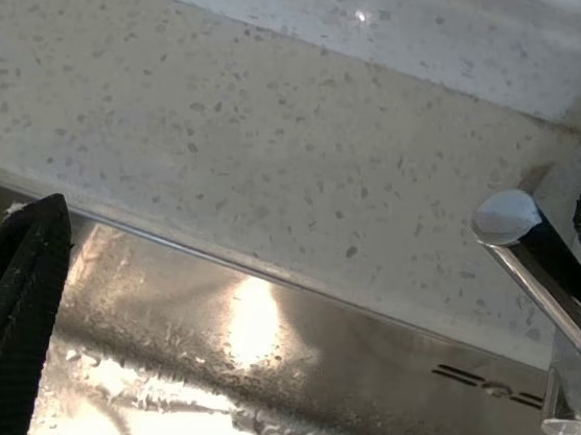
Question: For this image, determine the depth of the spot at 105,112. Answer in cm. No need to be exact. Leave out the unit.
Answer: 27

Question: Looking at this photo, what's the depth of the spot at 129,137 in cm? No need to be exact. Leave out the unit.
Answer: 26

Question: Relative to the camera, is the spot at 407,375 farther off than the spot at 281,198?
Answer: Yes

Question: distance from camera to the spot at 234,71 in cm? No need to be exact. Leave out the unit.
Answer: 28

